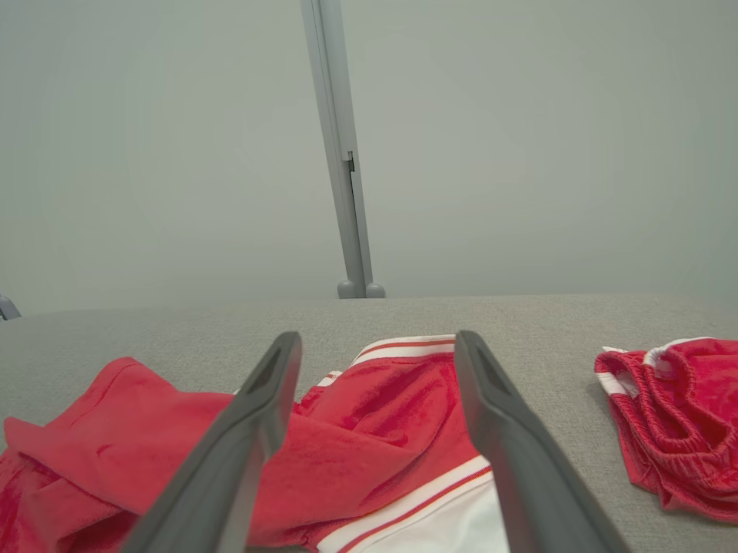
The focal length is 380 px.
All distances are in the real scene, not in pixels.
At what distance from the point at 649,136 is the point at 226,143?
0.736 metres

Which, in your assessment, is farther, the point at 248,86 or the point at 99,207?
the point at 99,207

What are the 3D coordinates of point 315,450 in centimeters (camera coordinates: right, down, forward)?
(-3.1, 9.8, 20.7)

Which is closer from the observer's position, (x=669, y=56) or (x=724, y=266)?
(x=669, y=56)

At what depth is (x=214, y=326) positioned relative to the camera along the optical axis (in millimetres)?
458

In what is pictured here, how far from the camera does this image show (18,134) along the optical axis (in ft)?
2.651

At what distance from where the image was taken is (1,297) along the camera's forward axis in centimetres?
102.2

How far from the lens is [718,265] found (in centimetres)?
67.2

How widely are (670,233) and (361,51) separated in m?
0.615

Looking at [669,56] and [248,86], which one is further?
[248,86]

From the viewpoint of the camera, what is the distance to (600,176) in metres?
0.647

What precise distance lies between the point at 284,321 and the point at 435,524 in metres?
0.301

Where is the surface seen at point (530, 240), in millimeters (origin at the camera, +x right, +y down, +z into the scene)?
(302, -67, 716)

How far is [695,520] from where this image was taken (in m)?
0.197

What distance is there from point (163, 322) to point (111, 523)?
1.053 ft

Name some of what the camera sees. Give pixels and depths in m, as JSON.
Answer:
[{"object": "garment", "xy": [372, 429], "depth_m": 0.234}]

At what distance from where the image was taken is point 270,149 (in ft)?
2.431

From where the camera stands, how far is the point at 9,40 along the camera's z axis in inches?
28.42
